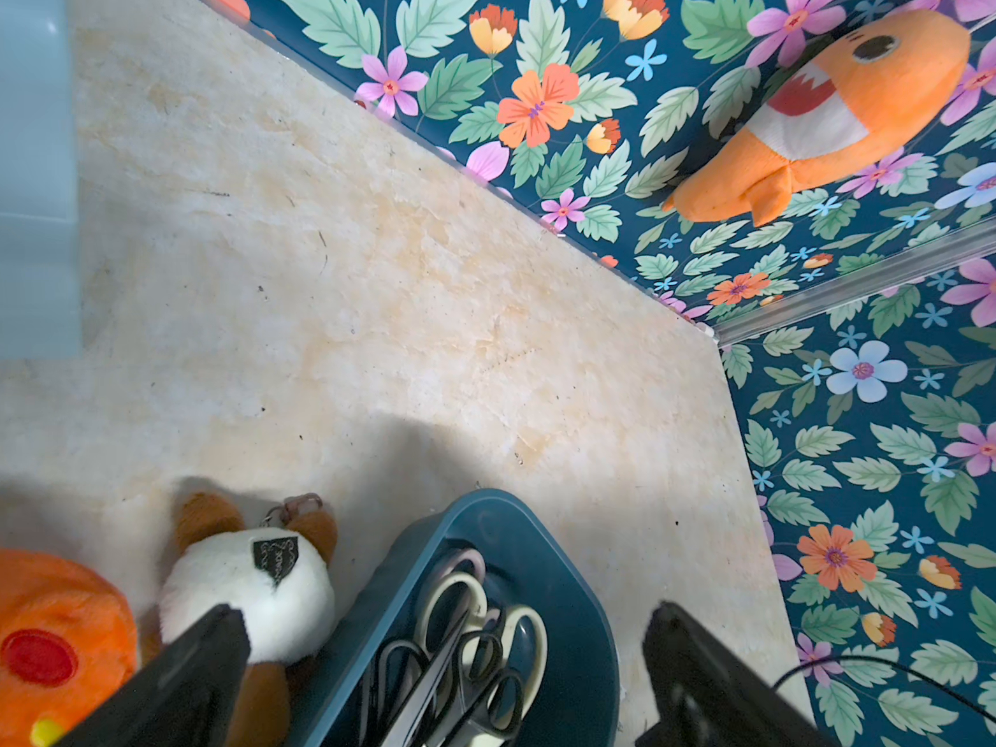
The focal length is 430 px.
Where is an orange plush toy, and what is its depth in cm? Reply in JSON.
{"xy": [879, 83], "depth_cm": 31.5}
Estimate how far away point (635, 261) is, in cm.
63.2
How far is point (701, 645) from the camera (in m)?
0.07
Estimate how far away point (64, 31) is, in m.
0.08
